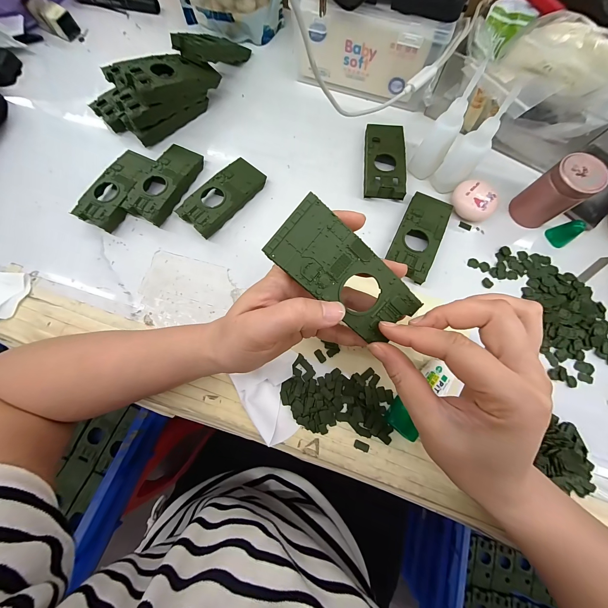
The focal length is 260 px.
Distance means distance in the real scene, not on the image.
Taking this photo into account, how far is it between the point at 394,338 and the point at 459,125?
0.249 m

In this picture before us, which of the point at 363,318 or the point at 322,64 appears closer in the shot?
the point at 363,318

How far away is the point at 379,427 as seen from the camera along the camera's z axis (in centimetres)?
24.8

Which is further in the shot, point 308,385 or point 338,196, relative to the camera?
point 338,196

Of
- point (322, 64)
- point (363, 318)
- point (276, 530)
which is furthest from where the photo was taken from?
point (322, 64)

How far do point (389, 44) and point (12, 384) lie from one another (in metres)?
0.481

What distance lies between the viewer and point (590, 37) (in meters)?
0.224

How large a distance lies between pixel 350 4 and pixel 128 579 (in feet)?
1.727

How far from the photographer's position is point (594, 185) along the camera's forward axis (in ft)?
0.789

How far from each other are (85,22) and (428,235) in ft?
1.941

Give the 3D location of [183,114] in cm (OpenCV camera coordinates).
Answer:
(-15.5, -24.5, 33.4)

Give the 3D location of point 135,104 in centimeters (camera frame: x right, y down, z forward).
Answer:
(-20.1, -23.7, 30.7)

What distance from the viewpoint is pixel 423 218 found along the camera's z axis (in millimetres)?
287

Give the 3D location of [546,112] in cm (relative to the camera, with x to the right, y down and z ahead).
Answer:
(25.8, -20.4, 27.5)

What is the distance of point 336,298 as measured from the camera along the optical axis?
0.541 feet

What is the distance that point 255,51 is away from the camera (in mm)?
375

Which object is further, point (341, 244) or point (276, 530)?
point (276, 530)

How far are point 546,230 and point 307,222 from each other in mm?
317

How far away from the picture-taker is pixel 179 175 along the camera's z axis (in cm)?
30.5

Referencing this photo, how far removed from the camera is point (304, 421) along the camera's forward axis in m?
0.246

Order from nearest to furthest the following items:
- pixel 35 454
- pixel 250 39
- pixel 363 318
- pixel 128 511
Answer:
pixel 363 318 < pixel 35 454 < pixel 250 39 < pixel 128 511

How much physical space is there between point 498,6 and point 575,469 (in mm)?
480

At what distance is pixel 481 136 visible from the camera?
0.826ft
